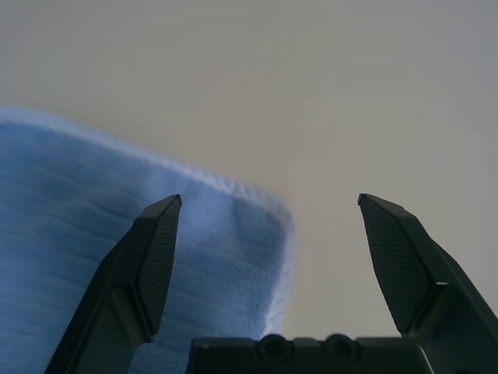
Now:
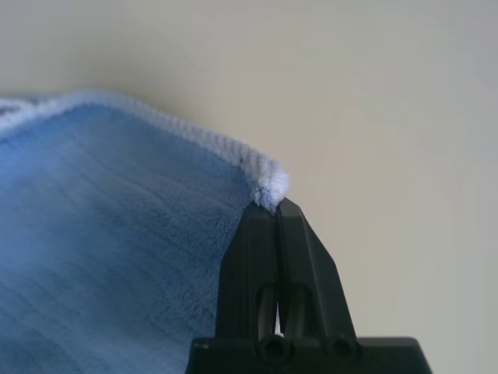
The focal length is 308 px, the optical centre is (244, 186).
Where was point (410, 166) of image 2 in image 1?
[396, 148]
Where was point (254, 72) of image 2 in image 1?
[207, 76]
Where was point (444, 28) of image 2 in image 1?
[382, 25]
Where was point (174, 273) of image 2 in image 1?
hidden
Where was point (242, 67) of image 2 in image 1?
[193, 72]
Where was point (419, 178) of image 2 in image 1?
[408, 158]
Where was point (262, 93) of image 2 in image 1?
[220, 96]
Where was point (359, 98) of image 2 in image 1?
[324, 90]
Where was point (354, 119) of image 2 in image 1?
[325, 110]
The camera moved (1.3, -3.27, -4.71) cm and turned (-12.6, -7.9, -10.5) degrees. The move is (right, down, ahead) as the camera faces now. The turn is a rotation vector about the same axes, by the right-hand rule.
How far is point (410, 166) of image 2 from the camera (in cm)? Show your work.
In image 1: (396, 148)
Lens distortion: small
With the camera's turn undone = (396, 148) rotated by (12.6, 7.9, 10.5) degrees = (473, 107)
Disparity in x = 473 − 410 = 63 px
Pixels from centre = 473 − 244 = 229 px
Depth = (focal length × move right − pixels from centre × move ahead) / disparity = (308 × 1.3 − 229 × (-4.71)) / 63 = (400.4 − (-1078.59)) / 63 = 1478.99 / 63 = 23.5 cm
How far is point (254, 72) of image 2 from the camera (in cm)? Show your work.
In image 1: (207, 76)
Lens distortion: small
With the camera's turn undone = (207, 76) rotated by (12.6, 7.9, 10.5) degrees = (277, -9)
Disparity in y = -9 − 72 = -81 px
Pixels from centre = -9 − 186 = -195 px
Depth = (focal length × move down − pixels from centre × move ahead) / disparity = (308 × (-3.27) − (-195) × (-4.71)) / (-81) = (-1007.16 − 918.45) / (-81) = -1925.61 / (-81) = 23.8 cm
